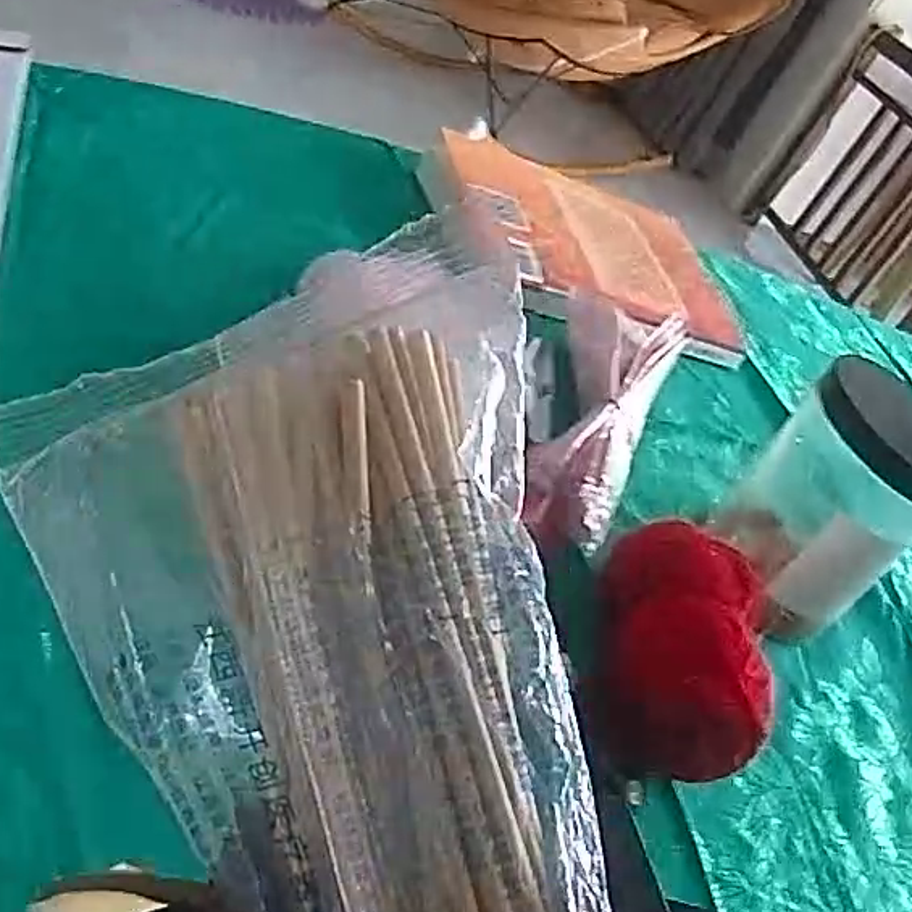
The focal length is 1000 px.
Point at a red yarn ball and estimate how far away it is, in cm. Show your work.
Pixel: (686, 683)
Edges: (686, 593), (686, 780)
Size in pixels = 780 − 593 = 187 px
Actual size ≈ 6.6 cm
Depth = focal length × actual size / size in pixels = 1000 × 6.6 / 187 = 35.3 cm
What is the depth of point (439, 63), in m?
2.287
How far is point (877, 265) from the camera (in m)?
2.306
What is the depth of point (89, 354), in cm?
37.8
